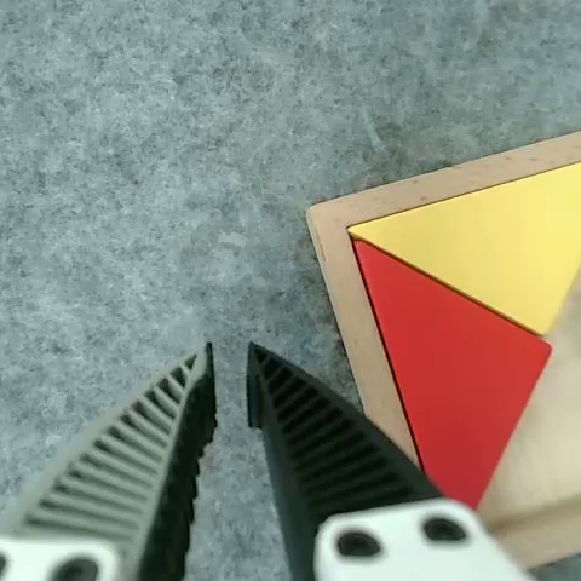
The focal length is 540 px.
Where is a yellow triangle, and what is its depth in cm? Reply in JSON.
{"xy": [510, 242], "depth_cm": 17.3}
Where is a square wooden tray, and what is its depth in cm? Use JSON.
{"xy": [574, 489], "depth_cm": 16.7}
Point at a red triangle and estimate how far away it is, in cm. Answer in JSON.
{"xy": [466, 366], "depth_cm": 16.6}
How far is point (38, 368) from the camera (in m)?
0.170
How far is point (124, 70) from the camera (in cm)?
18.5
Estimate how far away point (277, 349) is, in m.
0.171
